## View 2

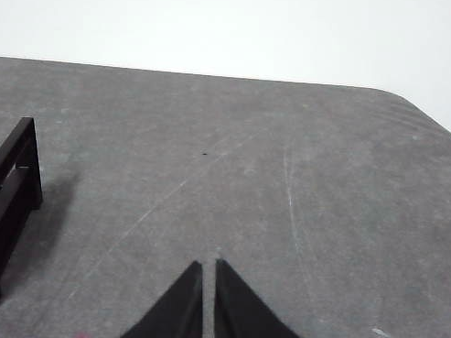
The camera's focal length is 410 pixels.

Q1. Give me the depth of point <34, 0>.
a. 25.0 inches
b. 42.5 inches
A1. a

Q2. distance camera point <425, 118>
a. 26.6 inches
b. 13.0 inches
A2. a

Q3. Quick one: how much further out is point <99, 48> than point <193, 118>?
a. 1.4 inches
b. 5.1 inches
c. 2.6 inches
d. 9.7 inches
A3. b

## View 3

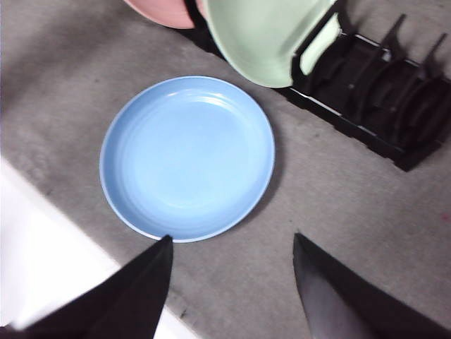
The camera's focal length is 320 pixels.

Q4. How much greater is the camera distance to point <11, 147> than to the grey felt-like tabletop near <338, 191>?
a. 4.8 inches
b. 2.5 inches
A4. b

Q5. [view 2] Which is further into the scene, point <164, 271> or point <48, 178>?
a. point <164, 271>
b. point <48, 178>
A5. b

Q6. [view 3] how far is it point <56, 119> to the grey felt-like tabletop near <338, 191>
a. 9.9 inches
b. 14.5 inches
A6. b

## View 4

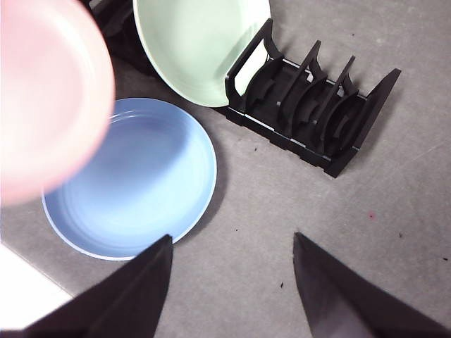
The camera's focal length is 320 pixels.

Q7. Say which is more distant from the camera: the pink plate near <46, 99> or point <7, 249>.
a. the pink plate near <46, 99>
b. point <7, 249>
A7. b

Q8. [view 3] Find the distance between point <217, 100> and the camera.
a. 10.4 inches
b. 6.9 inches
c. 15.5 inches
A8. c

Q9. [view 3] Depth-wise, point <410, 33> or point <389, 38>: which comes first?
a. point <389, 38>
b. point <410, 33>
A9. a

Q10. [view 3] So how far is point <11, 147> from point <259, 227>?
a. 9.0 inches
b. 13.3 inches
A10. b

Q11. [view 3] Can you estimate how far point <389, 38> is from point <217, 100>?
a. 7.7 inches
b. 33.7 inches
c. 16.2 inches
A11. a

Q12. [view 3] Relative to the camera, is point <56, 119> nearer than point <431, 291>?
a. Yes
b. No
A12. b

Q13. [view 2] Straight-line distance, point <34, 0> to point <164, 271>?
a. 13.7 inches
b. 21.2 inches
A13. b

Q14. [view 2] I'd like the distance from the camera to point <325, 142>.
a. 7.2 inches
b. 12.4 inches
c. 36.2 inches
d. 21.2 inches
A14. d

